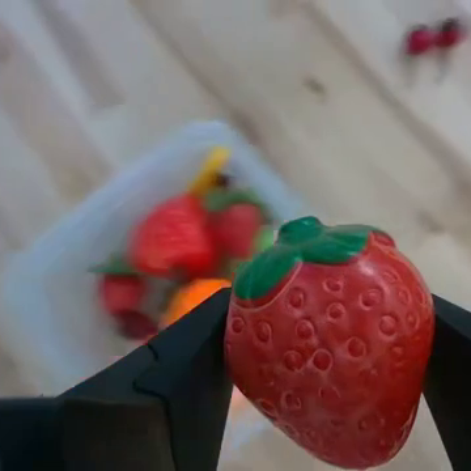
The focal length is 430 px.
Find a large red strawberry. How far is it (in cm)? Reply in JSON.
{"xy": [330, 331], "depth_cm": 7.1}
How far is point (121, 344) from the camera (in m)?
0.306
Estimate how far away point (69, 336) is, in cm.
30.7
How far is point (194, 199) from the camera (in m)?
0.288
